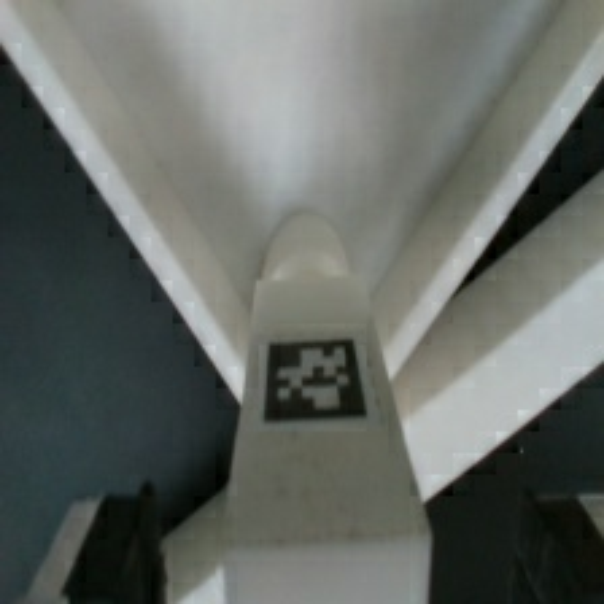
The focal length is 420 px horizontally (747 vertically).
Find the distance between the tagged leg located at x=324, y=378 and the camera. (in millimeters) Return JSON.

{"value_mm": 87}

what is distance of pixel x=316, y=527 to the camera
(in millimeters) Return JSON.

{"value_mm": 62}

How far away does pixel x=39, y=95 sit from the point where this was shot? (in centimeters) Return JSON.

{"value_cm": 11.4}

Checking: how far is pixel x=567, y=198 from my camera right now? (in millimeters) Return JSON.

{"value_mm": 160}

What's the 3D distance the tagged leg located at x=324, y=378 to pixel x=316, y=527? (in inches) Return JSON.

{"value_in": 1.1}

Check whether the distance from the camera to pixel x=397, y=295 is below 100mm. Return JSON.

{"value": false}

